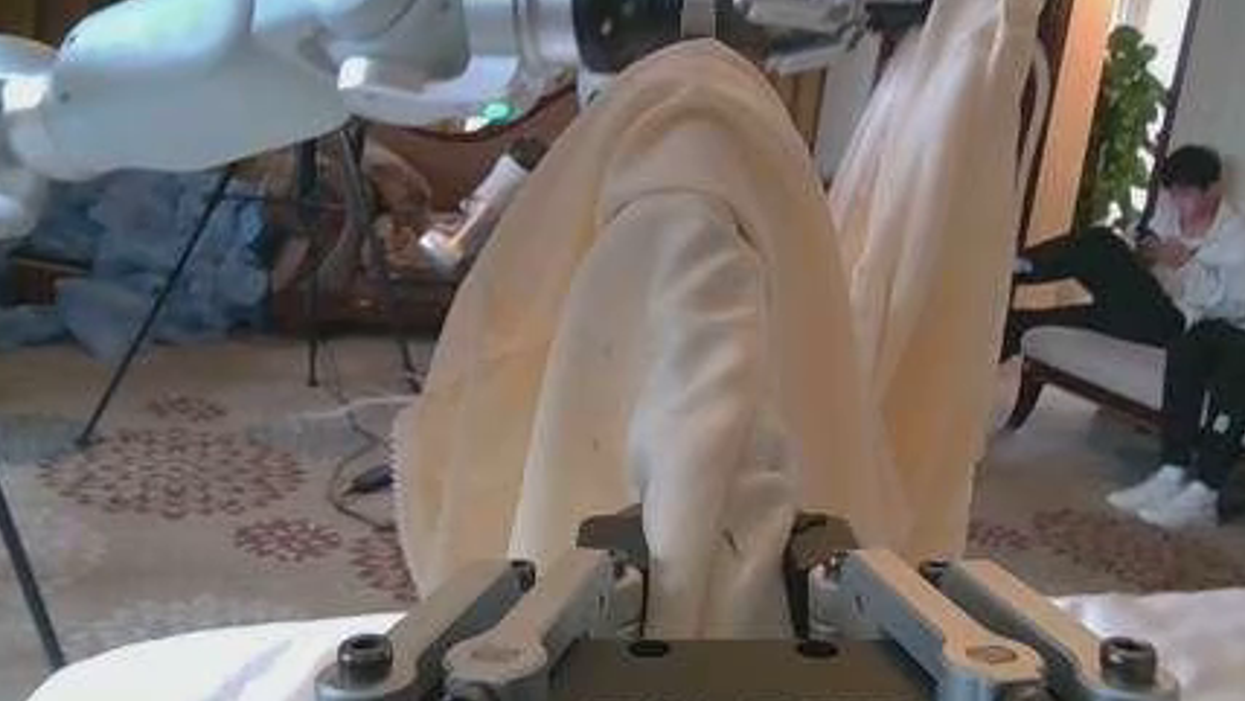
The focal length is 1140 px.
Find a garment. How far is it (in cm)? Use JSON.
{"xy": [1133, 306], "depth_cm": 410.6}
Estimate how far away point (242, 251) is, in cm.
378.5
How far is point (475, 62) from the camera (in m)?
0.56
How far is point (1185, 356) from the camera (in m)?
3.47
